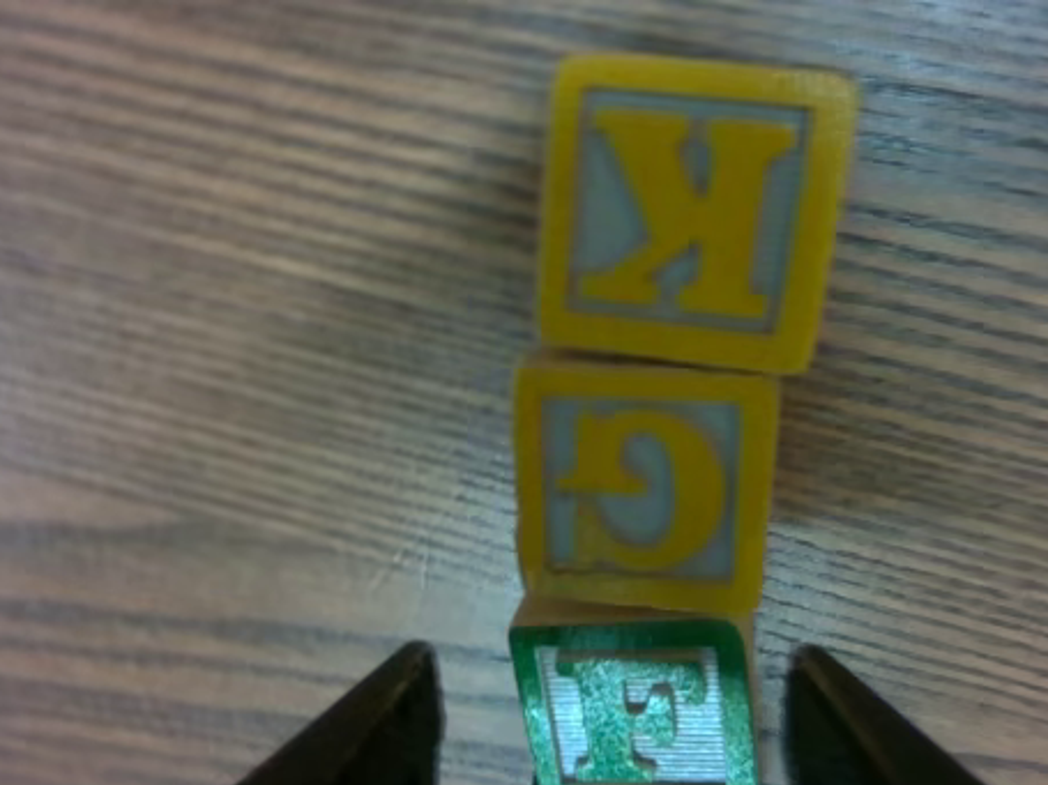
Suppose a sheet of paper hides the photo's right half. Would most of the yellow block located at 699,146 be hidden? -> yes
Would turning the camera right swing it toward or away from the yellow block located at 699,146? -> toward
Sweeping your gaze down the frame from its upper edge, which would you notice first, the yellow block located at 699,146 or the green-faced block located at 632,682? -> the yellow block
